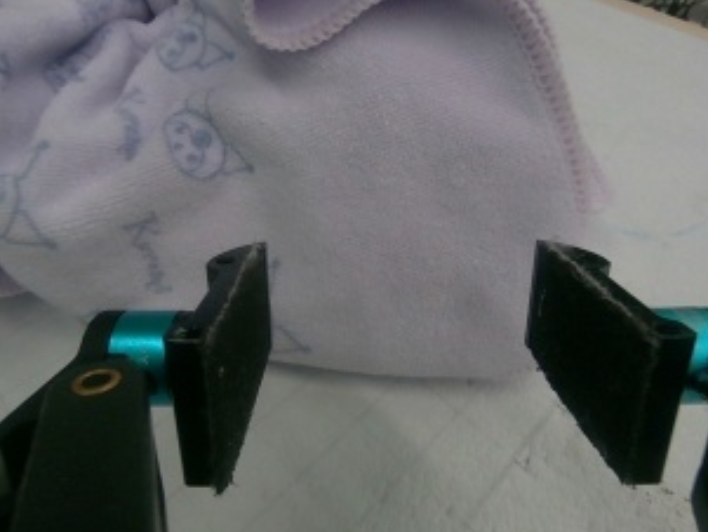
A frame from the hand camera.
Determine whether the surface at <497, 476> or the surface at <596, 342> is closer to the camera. the surface at <596, 342>
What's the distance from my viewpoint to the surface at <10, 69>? 14 cm
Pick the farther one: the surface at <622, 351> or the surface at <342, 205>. the surface at <342, 205>
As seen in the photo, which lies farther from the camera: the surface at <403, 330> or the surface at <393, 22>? the surface at <403, 330>
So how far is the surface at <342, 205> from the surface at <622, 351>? 8 cm
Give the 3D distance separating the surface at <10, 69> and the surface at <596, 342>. 16 cm
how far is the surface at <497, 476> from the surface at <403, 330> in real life 5 cm
